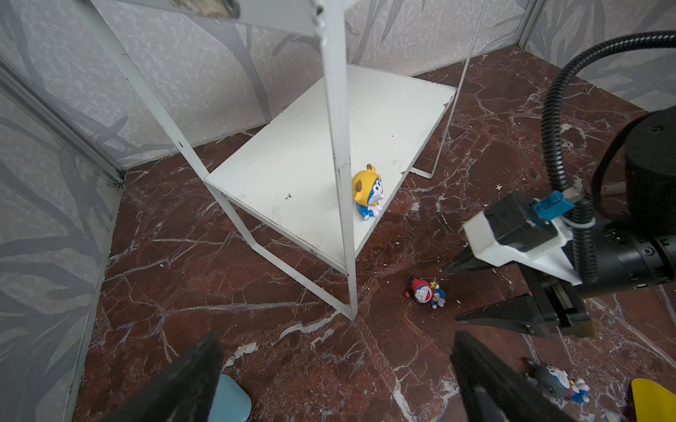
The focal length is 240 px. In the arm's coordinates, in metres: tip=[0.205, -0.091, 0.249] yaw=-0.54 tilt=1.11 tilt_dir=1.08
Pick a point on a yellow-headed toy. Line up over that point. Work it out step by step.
Yellow-headed toy: pixel (367, 183)
Going straight down, the gripper lands at: (351, 383)
Offset right in the image ≈ 0.025 m
Offset up in the image ≈ 0.118 m
Image right, in the arm's axes = (cos(yaw), sin(yaw)) = (cos(-0.54), sin(-0.54)) = (0.858, -0.514)
Image up, in the arm's axes = (-sin(yaw), cos(yaw)) = (0.514, 0.858)
Move = offset right × image right + offset up × image up = 0.025 × (0.858, -0.514) + 0.118 × (0.514, 0.858) = (0.082, 0.088) m
Goal = tip + move = (0.205, -0.091) + (0.082, 0.088) = (0.287, -0.003) m
Length of the move = √(0.082² + 0.088²) = 0.120 m
Lined up to begin with (within 0.02 m)? 0.120 ≥ 0.02, so no
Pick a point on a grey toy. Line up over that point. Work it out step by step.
Grey toy: pixel (552, 380)
Going straight down, the gripper lands at: (351, 383)
Offset right in the image ≈ 0.217 m
Offset up in the image ≈ -0.002 m
Image right, in the arm's axes = (cos(yaw), sin(yaw)) = (cos(-0.54), sin(-0.54)) = (0.858, -0.514)
Image up, in the arm's axes = (-sin(yaw), cos(yaw)) = (0.514, 0.858)
Move = offset right × image right + offset up × image up = 0.217 × (0.858, -0.514) + (-0.002) × (0.514, 0.858) = (0.185, -0.113) m
Goal = tip + move = (0.205, -0.091) + (0.185, -0.113) = (0.390, -0.204) m
Length of the move = √(0.185² + (-0.113)²) = 0.217 m
Lined up to begin with (within 0.02 m)? 0.217 ≥ 0.02, so no
